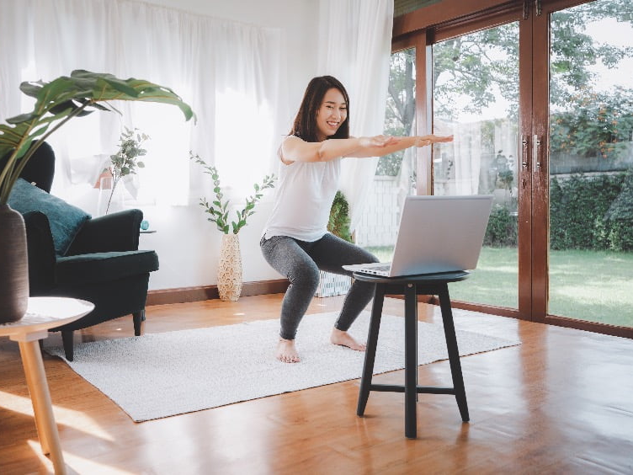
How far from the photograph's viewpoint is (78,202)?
3.89 m

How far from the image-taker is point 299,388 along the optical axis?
7.33 ft

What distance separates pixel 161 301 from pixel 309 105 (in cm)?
217

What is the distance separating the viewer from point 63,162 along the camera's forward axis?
3.77 m

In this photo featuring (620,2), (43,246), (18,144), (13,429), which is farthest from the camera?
(620,2)

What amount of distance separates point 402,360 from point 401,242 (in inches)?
41.9

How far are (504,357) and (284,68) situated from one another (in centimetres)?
298

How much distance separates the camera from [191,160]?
4.33 meters

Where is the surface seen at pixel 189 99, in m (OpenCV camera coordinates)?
(-0.90, -0.98, 4.30)

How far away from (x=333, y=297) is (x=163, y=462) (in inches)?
119

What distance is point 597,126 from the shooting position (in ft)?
11.1

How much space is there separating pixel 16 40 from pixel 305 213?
2.29 metres

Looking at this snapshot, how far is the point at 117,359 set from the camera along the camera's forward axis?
2.66 m

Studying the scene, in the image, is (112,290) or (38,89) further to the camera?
(112,290)

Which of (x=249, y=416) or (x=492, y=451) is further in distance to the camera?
(x=249, y=416)

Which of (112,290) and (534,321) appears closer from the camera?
(112,290)

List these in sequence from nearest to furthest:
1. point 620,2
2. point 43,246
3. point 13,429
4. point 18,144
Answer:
point 18,144
point 13,429
point 43,246
point 620,2

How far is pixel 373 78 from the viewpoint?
435cm

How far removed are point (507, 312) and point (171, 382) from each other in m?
2.28

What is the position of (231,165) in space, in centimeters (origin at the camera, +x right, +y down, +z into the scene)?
(-64, -54, 453)

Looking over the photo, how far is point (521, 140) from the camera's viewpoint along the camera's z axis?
3670mm

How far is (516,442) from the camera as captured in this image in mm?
1700

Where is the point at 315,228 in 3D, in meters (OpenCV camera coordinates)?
(-0.01, -0.04, 2.74)
